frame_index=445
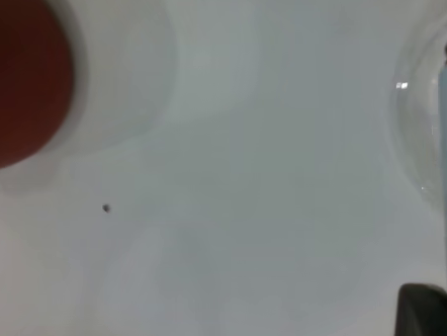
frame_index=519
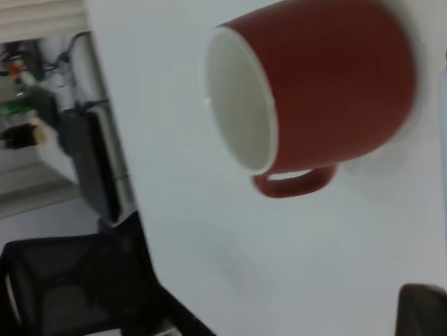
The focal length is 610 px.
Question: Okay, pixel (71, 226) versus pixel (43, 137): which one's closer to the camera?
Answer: Pixel (43, 137).

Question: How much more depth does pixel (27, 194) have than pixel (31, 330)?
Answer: 72.0 cm.

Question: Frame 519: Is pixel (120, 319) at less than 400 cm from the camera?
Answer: Yes.

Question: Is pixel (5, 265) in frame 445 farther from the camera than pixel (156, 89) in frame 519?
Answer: No.

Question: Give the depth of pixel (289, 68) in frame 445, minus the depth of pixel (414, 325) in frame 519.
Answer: 12.1 cm.

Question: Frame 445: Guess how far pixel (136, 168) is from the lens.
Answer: 28.2 cm.

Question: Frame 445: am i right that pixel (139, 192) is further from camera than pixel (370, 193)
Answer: Yes.

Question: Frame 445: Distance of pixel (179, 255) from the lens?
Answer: 28.3 cm.

